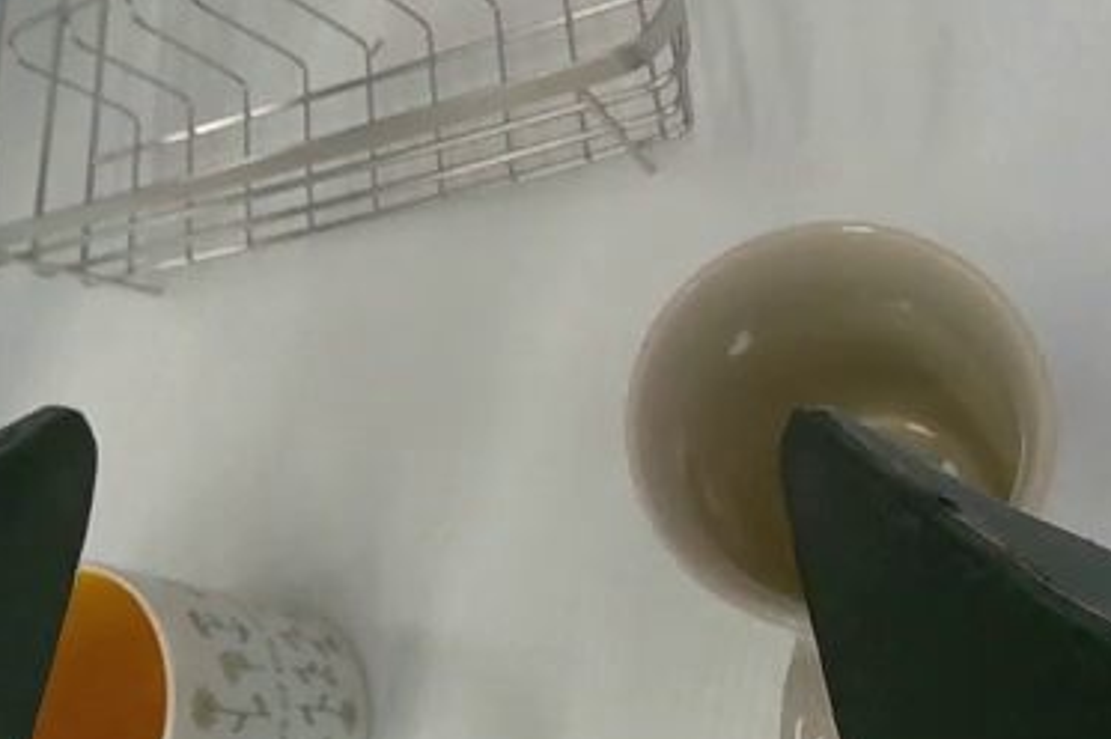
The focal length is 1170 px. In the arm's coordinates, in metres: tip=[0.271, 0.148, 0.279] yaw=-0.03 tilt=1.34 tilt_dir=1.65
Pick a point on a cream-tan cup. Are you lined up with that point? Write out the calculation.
Cream-tan cup: pixel (868, 320)
Going straight down, the gripper lands at: (779, 662)
Error right in the image ≈ 0.047 m
Error up in the image ≈ 0.071 m
Image right, in the arm's axes = (cos(yaw), sin(yaw)) = (cos(-0.03), sin(-0.03)) = (1.000, -0.030)
Image up, in the arm's axes = (-sin(yaw), cos(yaw)) = (0.030, 1.000)
Move = error right × image right + error up × image up = 0.047 × (1.000, -0.030) + 0.071 × (0.030, 1.000) = (0.049, 0.070) m
Target = tip + move = (0.271, 0.148) + (0.049, 0.070) = (0.320, 0.218) m
Length of the move = √(0.049² + 0.070²) = 0.085 m
Lined up (within 0.02 m)? 0.085 ≥ 0.02, so no
